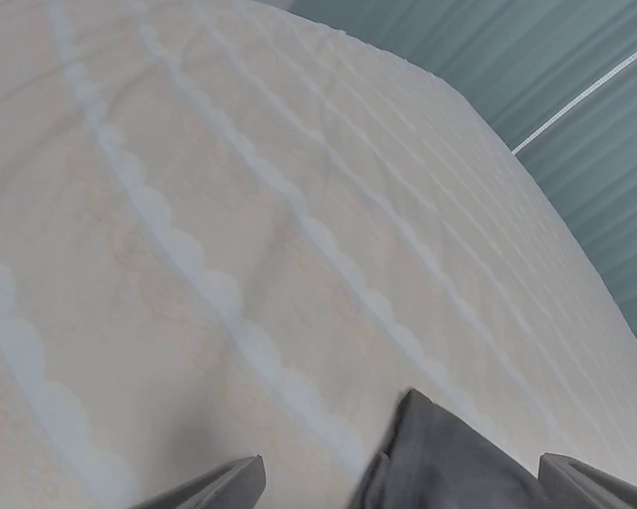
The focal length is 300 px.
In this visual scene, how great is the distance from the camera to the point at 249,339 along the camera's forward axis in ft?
0.427

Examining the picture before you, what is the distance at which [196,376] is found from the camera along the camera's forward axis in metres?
0.110

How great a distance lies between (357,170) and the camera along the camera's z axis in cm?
25.5

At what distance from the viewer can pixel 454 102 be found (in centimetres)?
81.9

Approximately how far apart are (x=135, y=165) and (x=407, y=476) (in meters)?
0.202

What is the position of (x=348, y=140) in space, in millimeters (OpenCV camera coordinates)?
(24, -106, 280)

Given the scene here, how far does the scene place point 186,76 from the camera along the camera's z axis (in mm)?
219

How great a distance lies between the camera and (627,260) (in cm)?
98.3

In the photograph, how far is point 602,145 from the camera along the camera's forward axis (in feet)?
3.144

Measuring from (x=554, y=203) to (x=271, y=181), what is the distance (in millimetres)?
1516

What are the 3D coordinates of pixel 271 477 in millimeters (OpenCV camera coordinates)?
(-23, 84, 99)

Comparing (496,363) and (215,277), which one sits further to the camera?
(496,363)

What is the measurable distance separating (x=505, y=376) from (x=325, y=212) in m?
0.188

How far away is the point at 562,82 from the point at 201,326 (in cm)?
162.3

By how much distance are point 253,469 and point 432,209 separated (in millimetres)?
272

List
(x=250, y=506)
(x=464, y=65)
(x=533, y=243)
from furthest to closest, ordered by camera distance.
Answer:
(x=464, y=65) > (x=533, y=243) > (x=250, y=506)

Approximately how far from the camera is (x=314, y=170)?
224 mm

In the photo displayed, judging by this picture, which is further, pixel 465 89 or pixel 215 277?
pixel 465 89

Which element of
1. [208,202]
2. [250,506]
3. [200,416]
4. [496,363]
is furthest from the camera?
[496,363]

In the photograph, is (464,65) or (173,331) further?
(464,65)

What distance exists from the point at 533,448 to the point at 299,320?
8.19 inches

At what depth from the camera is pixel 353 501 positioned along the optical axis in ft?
0.335

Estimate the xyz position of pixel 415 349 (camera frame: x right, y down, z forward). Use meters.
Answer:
(0.058, 0.057, 0.171)
